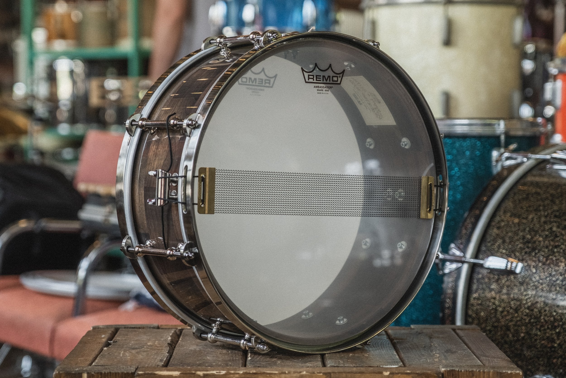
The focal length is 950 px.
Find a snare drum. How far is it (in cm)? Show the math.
Location: (284, 191)
Opposite edges: (116, 191), (445, 189)
Size in the image = √((445 − 116)² + (191 − 189)²) = 329 px
Real size ≈ 42.4 cm
Distance from the camera = focal length × real size ÷ size in the image = 950 × 42.4 ÷ 329 = 122.4 cm
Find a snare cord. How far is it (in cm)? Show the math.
Location: (168, 170)
Opposite edges: (166, 249), (171, 114)
Size in the image = √((171 − 166)² + (249 − 114)²) = 135 px
Real size ≈ 16.7 cm
Distance from the camera = focal length × real size ÷ size in the image = 950 × 16.7 ÷ 135 = 117.5 cm
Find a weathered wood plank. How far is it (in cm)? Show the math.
Location: (431, 347)
Opposite edges: (390, 338), (481, 363)
Size in the image = √((481 − 390)² + (363 − 338)²) = 94 px
Real size ≈ 12.3 cm
Distance from the camera = focal length × real size ÷ size in the image = 950 × 12.3 ÷ 94 = 124.3 cm
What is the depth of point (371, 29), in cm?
171.6
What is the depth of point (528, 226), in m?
1.398
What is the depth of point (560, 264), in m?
1.345
